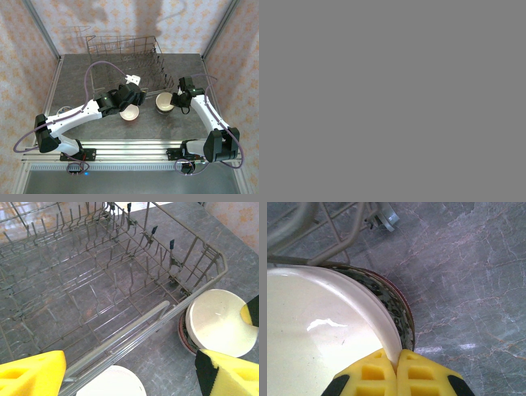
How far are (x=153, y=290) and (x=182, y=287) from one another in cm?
7.4

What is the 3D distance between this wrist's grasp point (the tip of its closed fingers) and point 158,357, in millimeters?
274

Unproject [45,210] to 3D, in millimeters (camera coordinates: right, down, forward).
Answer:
(-251, -274, 482)

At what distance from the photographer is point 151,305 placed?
0.406m

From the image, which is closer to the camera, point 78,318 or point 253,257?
point 78,318

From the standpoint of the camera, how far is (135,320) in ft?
1.265

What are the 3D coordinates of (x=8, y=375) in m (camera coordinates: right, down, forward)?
(-0.054, 0.035, 0.071)

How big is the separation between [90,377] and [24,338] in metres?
0.248

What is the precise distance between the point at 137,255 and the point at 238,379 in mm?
460

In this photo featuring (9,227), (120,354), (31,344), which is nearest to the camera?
(120,354)

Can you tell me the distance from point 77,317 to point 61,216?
0.351 m

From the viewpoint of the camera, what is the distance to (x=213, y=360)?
0.246 feet

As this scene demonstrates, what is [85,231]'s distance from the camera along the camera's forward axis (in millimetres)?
541

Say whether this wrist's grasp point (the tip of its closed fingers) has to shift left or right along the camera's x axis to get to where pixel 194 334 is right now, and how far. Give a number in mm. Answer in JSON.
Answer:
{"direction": "right", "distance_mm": 105}

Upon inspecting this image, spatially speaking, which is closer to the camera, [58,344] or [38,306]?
[58,344]

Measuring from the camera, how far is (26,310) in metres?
0.387

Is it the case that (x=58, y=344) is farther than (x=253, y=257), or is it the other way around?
(x=253, y=257)

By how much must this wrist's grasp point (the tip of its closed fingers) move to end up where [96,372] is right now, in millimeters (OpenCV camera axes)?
(-39, 57, 103)

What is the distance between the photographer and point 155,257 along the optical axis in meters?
0.489

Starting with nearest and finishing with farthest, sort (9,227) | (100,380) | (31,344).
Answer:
(100,380) < (31,344) < (9,227)

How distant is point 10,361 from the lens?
33.3 cm

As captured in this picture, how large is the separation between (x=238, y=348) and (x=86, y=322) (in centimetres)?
30.1

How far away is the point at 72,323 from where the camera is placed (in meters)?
0.376

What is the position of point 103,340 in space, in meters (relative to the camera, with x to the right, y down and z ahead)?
(-0.053, 0.093, 0.358)

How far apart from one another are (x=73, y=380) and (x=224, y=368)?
157mm

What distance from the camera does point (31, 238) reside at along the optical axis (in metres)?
0.517

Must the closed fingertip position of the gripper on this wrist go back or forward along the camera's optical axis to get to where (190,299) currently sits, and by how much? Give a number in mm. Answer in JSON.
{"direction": "forward", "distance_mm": 145}
